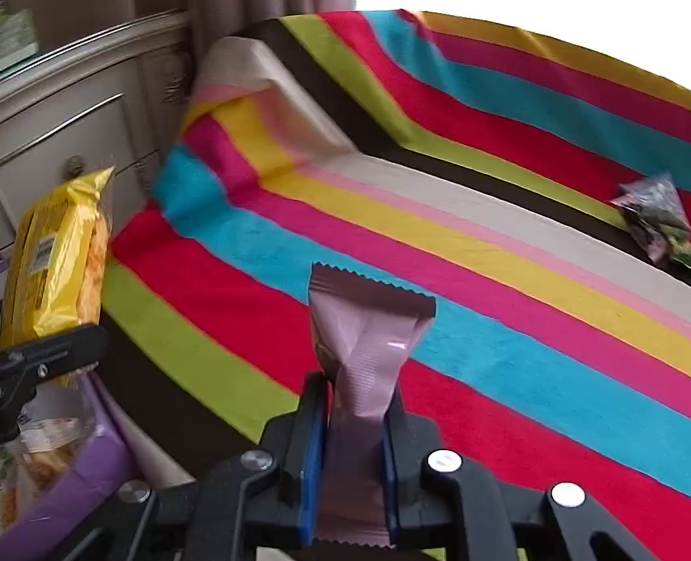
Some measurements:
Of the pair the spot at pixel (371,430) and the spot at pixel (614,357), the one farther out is the spot at pixel (614,357).
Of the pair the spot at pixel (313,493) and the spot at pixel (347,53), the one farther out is the spot at pixel (347,53).
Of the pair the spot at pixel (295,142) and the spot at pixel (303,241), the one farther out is the spot at pixel (295,142).
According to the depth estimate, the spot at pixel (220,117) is 37.0 cm from the camera.
